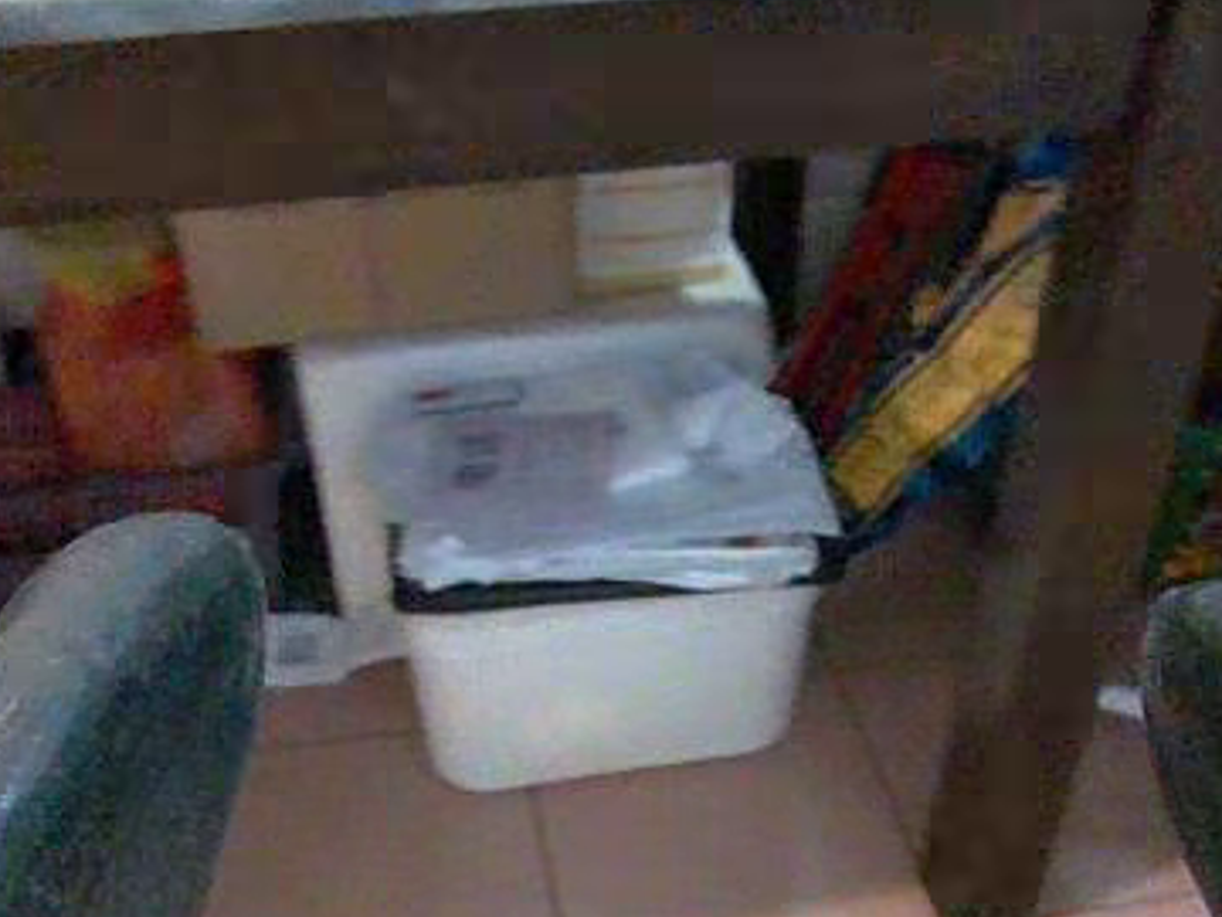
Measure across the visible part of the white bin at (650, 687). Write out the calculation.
Physical size ≈ 28.9 cm
Opposite edges: (419, 687), (795, 687)
Apparent size = 795 − 419 = 376 px
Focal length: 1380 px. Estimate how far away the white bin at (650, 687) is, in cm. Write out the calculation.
Depth = focal length × physical size ÷ apparent size = 1380 × 28.9 ÷ 376 = 106.1 cm
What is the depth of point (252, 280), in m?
1.024
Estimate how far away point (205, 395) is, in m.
1.109
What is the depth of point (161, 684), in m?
0.079
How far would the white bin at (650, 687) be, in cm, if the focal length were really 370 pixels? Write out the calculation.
Depth = focal length × physical size ÷ apparent size = 370 × 28.9 ÷ 376 = 28.4 cm
